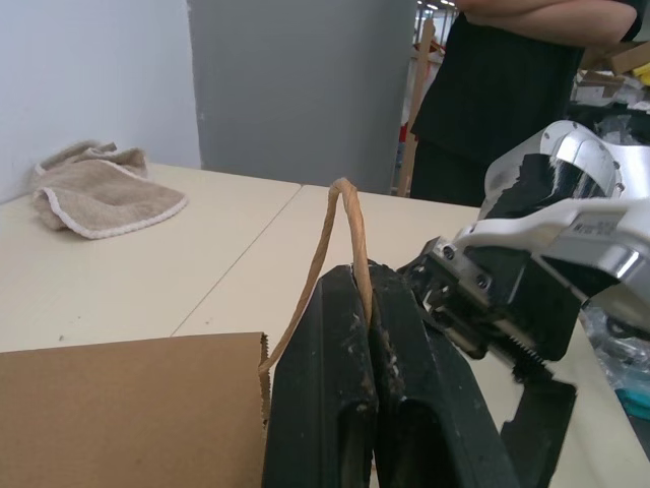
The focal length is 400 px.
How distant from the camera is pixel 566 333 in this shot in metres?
0.16

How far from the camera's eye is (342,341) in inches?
2.46

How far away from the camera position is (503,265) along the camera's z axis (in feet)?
0.53

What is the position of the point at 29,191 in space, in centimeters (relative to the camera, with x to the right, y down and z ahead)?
(-45.2, -8.3, 60.7)

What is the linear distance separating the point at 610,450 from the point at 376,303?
0.32 meters

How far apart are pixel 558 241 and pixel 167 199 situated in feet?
1.81

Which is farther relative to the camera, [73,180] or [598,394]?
[73,180]

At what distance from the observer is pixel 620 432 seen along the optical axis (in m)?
0.30

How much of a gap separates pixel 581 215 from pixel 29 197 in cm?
70.4

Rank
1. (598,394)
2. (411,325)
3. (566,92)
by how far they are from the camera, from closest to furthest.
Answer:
1. (411,325)
2. (598,394)
3. (566,92)

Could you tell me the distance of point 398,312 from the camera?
0.223 ft

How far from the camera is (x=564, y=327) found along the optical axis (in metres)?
0.15

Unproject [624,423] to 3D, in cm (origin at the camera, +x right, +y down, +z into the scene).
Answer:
(22.9, 13.7, 30.5)

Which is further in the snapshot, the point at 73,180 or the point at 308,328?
the point at 73,180

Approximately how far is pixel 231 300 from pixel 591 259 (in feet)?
1.11

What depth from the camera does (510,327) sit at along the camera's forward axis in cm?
15.9

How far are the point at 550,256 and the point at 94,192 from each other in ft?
1.91

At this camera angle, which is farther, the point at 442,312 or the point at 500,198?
the point at 500,198

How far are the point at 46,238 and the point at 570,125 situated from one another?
0.56 meters

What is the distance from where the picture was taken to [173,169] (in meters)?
0.72

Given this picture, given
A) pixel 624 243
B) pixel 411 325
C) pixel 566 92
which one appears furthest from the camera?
pixel 566 92

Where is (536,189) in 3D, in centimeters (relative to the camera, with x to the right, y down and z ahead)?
(10.7, -2.9, 20.2)

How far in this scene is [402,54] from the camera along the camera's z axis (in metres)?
0.92
